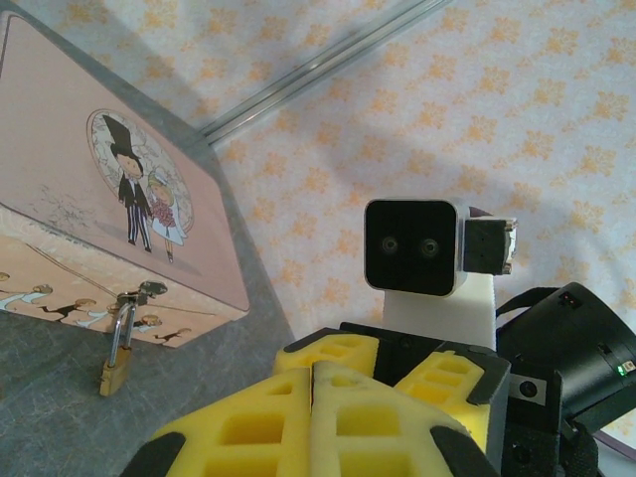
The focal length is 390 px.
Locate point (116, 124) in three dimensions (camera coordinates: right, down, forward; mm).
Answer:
(-159, -93, 315)

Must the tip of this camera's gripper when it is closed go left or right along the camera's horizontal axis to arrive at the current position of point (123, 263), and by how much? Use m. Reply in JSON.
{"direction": "left", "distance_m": 0.121}

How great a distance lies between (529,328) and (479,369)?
10.6 cm

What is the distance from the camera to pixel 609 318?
19.3 centimetres

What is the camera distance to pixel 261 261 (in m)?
0.78

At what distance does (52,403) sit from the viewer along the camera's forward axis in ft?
0.82

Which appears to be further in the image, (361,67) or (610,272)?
(361,67)

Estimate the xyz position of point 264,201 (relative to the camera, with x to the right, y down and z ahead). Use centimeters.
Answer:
(-9.8, -7.8, 79.7)

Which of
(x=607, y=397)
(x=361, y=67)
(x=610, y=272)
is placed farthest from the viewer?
(x=361, y=67)

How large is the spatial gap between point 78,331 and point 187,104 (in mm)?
545

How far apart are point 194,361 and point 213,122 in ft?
1.82

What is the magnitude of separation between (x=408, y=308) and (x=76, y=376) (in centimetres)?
24.1

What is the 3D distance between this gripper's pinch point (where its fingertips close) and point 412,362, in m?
0.08

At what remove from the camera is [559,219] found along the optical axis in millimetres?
641

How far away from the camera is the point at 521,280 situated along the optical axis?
647 mm

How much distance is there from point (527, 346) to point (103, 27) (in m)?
0.61

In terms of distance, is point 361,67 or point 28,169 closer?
point 28,169

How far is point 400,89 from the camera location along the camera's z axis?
74.0cm

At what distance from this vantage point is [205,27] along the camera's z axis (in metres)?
0.60

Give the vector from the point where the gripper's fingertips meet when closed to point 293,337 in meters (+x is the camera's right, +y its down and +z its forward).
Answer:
(-0.036, 0.139, 0.601)

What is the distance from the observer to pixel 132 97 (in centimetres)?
56.6

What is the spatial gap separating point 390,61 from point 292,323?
533mm

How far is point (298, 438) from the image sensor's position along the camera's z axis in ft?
0.20

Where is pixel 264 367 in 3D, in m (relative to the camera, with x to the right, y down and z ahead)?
(-0.067, 0.177, 0.539)

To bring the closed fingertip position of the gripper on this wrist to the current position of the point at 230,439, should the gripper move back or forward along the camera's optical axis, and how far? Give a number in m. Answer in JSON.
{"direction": "back", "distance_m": 0.025}

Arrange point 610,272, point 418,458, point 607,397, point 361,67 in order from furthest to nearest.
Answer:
point 361,67
point 610,272
point 607,397
point 418,458

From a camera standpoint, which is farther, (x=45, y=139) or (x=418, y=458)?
(x=45, y=139)
